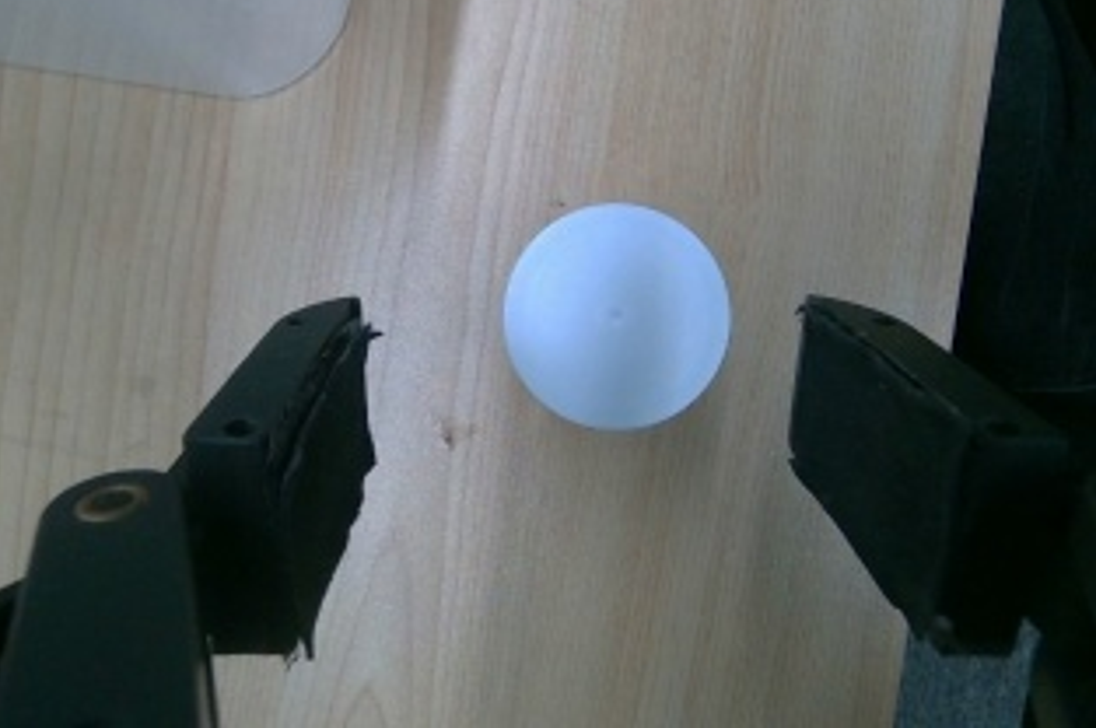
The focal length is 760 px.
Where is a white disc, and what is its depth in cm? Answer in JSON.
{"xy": [618, 292], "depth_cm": 13.4}
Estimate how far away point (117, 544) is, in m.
0.062
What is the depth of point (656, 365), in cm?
13.3
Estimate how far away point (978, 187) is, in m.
0.279
